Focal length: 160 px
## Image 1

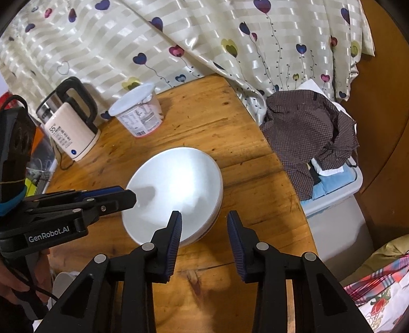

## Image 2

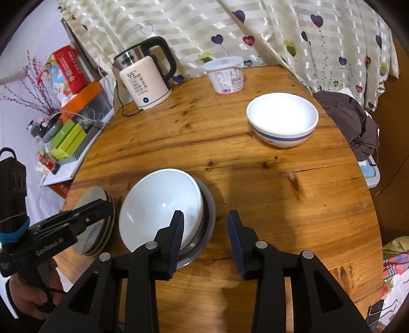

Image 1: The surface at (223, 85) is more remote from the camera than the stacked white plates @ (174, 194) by 8.7 inches.
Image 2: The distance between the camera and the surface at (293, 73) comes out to 16.5 inches.
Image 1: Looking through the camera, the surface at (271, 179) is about 7.5 inches away.
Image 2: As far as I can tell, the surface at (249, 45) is 17.9 inches from the camera.
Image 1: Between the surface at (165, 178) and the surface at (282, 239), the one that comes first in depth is the surface at (282, 239).
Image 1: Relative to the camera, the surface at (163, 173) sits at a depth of 7.2 inches.
